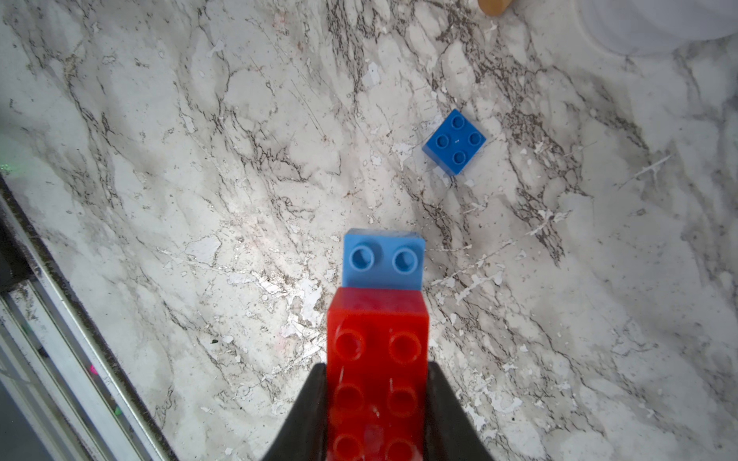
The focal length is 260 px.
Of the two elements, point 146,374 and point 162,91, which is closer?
point 162,91

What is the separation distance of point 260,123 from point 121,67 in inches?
4.55

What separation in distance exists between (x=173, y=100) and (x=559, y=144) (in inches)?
12.07

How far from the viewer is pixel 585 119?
205 millimetres

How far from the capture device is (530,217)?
0.214 metres

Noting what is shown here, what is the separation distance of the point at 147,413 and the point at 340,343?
0.281m

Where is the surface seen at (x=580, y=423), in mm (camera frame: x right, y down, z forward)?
(185, 158, 232)

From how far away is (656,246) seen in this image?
21.5 cm

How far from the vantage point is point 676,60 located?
200mm

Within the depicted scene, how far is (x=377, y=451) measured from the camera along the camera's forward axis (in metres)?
0.080

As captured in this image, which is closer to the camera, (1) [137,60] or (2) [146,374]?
(1) [137,60]

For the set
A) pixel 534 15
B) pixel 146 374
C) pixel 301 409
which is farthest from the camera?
pixel 146 374

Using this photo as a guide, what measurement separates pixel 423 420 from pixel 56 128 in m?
0.328

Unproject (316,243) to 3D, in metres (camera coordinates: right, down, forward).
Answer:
(-0.043, 0.010, 0.219)

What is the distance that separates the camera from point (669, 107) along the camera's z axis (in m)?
0.203

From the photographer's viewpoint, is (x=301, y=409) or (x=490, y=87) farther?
(x=490, y=87)

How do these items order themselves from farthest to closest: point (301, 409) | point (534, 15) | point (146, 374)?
1. point (146, 374)
2. point (534, 15)
3. point (301, 409)

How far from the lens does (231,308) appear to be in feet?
0.744

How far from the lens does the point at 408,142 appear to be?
20.9 centimetres

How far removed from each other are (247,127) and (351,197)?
9.7cm

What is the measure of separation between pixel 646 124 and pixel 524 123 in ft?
0.308

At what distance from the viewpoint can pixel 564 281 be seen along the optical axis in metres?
0.219

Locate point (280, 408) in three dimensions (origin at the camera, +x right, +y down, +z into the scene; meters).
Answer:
(-0.079, 0.148, 0.236)
